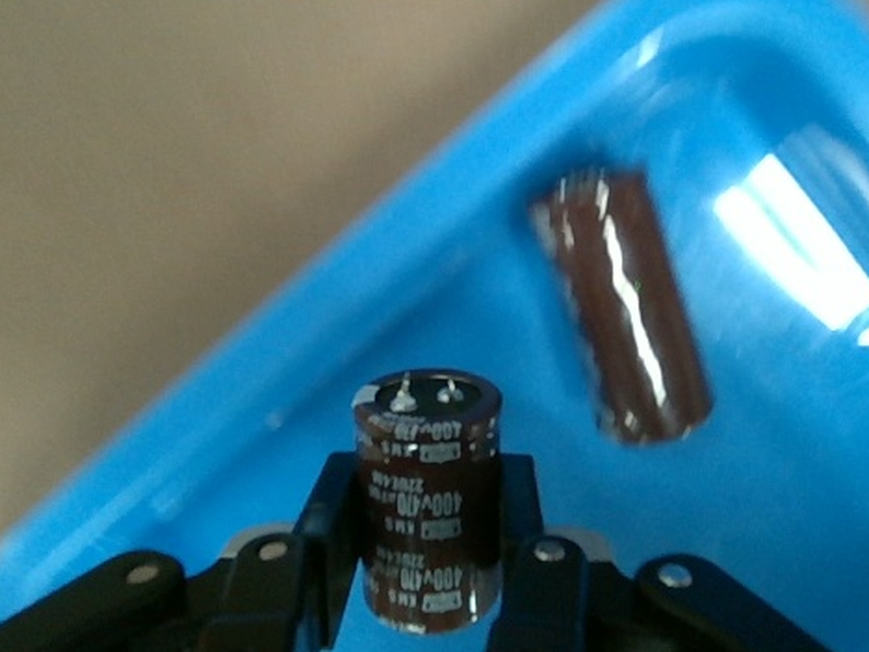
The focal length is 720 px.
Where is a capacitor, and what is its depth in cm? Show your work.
Location: (428, 454)
Edges: (427, 370), (427, 632)
Apparent size = 632 - 370 = 262 px
Physical size: about 5.1 cm
Depth = focal length * physical size / apparent size = 720 * 5.1 / 262 = 14.0 cm
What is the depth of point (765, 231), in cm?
18.1
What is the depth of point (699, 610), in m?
0.10
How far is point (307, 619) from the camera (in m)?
0.10
